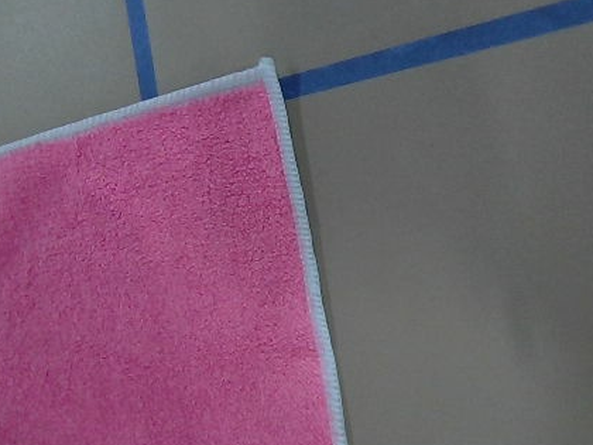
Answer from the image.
Operator: How far apart are the pink towel at (130, 331) and the surface at (249, 72) in real space, point to point? Roughly is fine.
Robot: roughly 14 centimeters
Operator: What distance is the pink towel at (130, 331) from the camera at? Roughly is fine.
Robot: Close to 32 centimeters.
Operator: If I'm looking through this camera, how far away is the surface at (431, 223)? Roughly is fine.
Robot: I'd estimate 25 centimeters.
Operator: Of the surface at (215, 43) and the surface at (513, 214), which has the smaller depth?
Robot: the surface at (513, 214)
Operator: In the actual world, the surface at (431, 223) is how far from the surface at (346, 184)? Roughly is fine.
Robot: Approximately 4 centimeters.
Operator: Work out how far the surface at (205, 154) is from the camera's viewpoint. Roughly is fine.
Robot: Depth: 30 centimeters.
